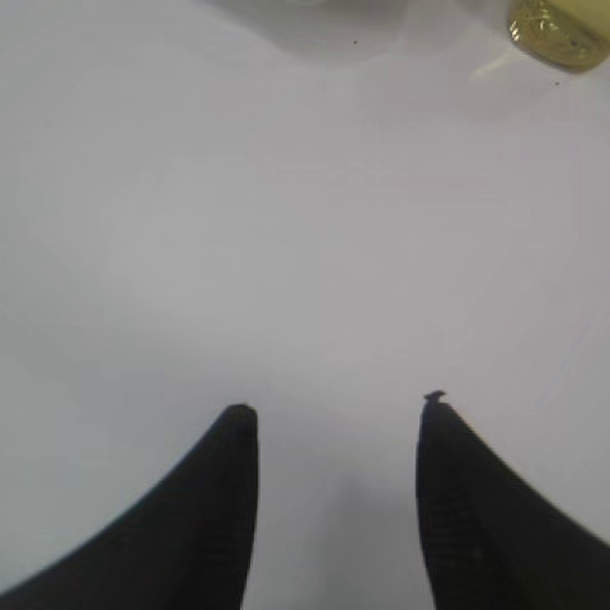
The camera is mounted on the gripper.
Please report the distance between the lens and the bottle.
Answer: 13.1 inches.
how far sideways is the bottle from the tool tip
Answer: Right: 5.0 inches.
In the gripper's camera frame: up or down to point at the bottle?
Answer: Up.
